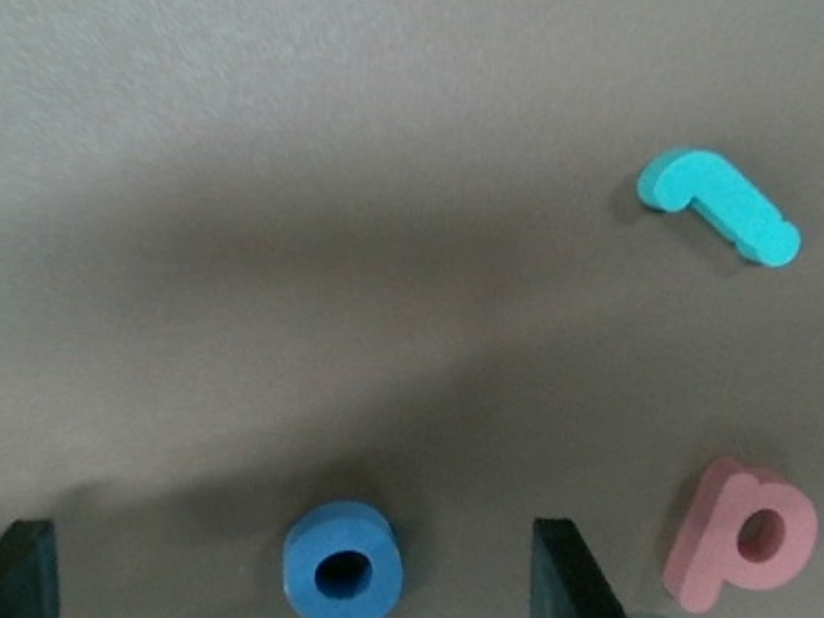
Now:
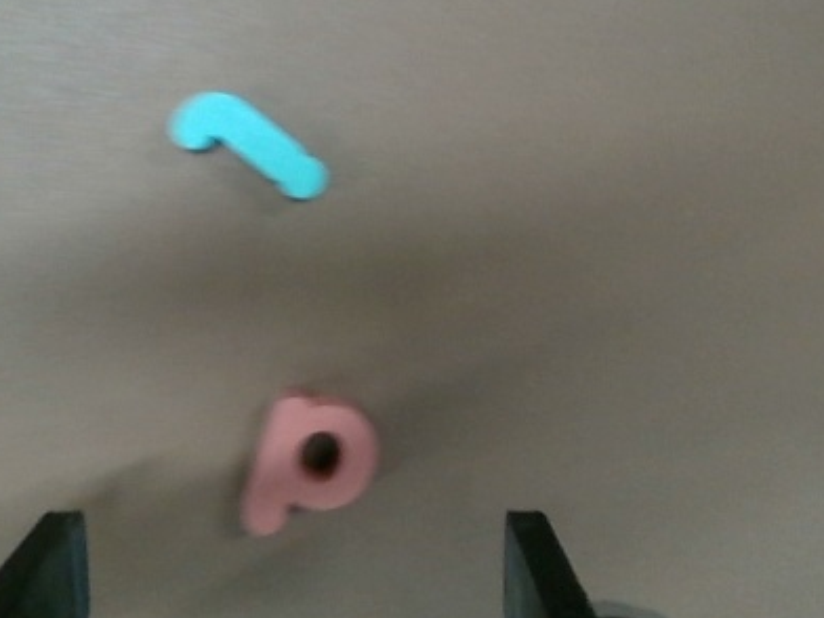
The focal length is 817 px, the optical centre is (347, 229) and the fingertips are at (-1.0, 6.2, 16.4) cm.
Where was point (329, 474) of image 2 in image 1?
[762, 555]
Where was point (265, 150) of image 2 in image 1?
[740, 213]
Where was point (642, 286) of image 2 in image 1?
out of view
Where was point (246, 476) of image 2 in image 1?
[673, 544]
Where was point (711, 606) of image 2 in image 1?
out of view
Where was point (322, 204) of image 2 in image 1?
[786, 271]
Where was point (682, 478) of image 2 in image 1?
out of view
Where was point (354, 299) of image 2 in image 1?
[801, 371]
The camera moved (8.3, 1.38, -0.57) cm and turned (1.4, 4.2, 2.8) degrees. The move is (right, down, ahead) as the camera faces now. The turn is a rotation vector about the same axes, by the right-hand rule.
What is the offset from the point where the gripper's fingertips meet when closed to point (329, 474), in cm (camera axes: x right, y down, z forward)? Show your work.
Same point in image 1: (762, 555)
Lens distortion: small
With the camera's turn undone = (762, 555) rotated by (-1.4, -4.2, -2.8) degrees = (708, 548)
Shift in x = 708 - 329 = 379 px
Pixels from centre = 708 - 347 = 361 px
Depth = (focal length * move right - pixels from centre * move ahead) / shift = (817 * 8.3 - 361 * (-0.57)) / 379 = (6781.1 - (-205.77)) / 379 = 6986.87 / 379 = 18.4 cm
Right of the camera = (x - centre x) * depth / focal length = (329 - 347) * 18.4 / 817 = -0.4 cm
Down from the camera = (y - centre y) * depth / focal length = (474 - 229) * 18.4 / 817 = 5.5 cm
From the fingertips = (right, down, depth) - fingertips = (-0.4, 5.5, 18.4) - (-1.0, 6.2, 16.4) = (0.6, -0.7, 2.0) cm
Would the fingertips close on that exact spot? no
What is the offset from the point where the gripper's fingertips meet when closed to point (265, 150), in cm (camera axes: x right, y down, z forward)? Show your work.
Same point in image 1: (740, 213)
Lens distortion: small
With the camera's turn undone = (740, 213) rotated by (-1.4, -4.2, -2.8) degrees = (668, 216)
Shift in x = 668 - 265 = 403 px
Pixels from centre = 668 - 347 = 321 px
Depth = (focal length * move right - pixels from centre * move ahead) / shift = (817 * 8.3 - 321 * (-0.57)) / 403 = (6781.1 - (-182.97)) / 403 = 6964.07 / 403 = 17.3 cm
Right of the camera = (x - centre x) * depth / focal length = (265 - 347) * 17.3 / 817 = -1.7 cm
Down from the camera = (y - centre y) * depth / focal length = (150 - 229) * 17.3 / 817 = -1.7 cm
From the fingertips = (right, down, depth) - fingertips = (-1.7, -1.7, 17.3) - (-1.0, 6.2, 16.4) = (-0.7, -7.9, 0.9) cm
Would the fingertips close on that exact spot? no
